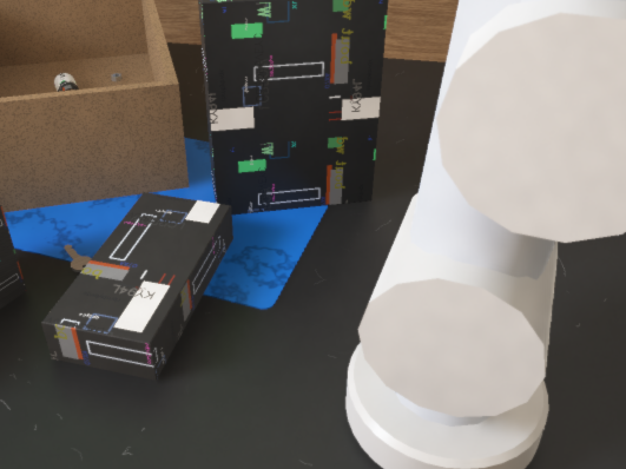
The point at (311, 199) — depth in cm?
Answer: 71.3
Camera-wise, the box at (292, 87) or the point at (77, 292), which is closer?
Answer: point at (77, 292)
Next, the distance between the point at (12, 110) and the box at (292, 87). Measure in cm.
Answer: 26.1
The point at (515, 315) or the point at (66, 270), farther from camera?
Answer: point at (66, 270)
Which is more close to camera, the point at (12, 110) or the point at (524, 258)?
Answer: point at (524, 258)
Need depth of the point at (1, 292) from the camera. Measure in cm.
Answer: 58.6
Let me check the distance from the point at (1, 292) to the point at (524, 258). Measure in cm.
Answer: 43.1
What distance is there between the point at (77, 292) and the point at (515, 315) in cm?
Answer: 34.2
